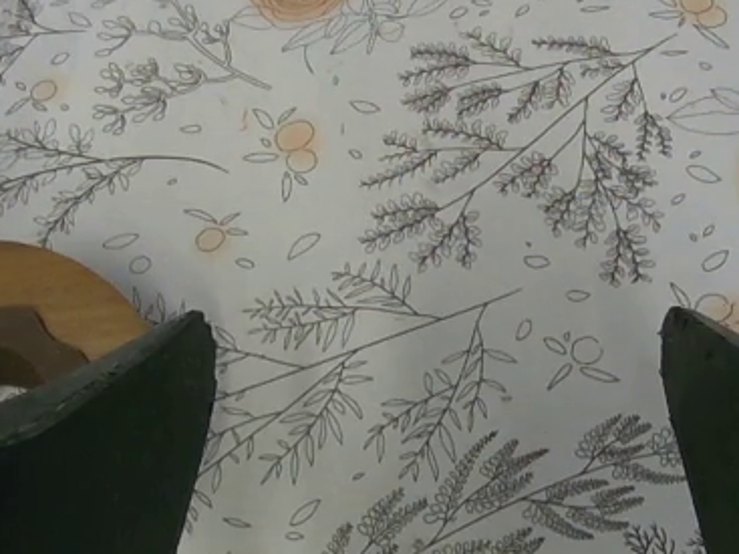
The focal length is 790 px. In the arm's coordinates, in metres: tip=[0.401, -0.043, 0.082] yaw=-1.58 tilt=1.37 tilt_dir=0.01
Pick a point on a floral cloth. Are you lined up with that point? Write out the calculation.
Floral cloth: pixel (478, 53)
Spot straight below the gripper: (465, 428)
Gap right in the picture ≈ 0.007 m
Gap up in the picture ≈ 0.121 m
Picture right, in the arm's axes = (cos(yaw), sin(yaw)) = (cos(-1.58), sin(-1.58)) = (-0.009, -1.000)
Picture up, in the arm's axes = (-sin(yaw), cos(yaw)) = (1.000, -0.009)
Move = gap right * picture right + gap up * picture up = 0.007 * (-0.009, -1.000) + 0.121 * (1.000, -0.009) = (0.121, -0.008) m
New position = tip + move = (0.401, -0.043) + (0.121, -0.008) = (0.522, -0.051) m
Distance to move = sqrt(0.121^2 + (-0.008)^2) = 0.121 m
Lined up (within 0.02 m)? 0.121 >= 0.02, so no
